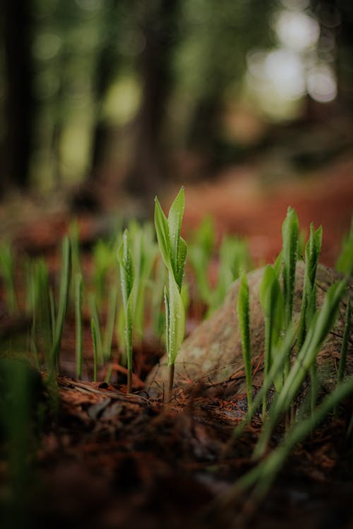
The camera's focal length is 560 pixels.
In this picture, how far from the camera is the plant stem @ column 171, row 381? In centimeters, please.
32.1
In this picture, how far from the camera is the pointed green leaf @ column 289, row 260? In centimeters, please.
31.9
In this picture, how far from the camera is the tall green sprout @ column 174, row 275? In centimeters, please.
32.3
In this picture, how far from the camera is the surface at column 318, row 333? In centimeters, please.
27.4
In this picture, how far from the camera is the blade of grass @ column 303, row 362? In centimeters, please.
28.5
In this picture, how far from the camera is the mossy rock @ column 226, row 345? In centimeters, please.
39.3
